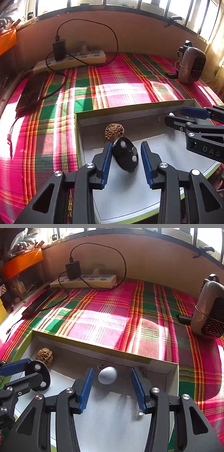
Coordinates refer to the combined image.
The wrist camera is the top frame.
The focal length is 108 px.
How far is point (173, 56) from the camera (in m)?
0.50
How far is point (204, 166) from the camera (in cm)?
14.6
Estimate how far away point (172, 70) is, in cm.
37.8
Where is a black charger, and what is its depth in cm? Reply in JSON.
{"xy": [59, 50], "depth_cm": 24.4}
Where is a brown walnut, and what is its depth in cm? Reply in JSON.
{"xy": [114, 131], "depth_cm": 13.7}
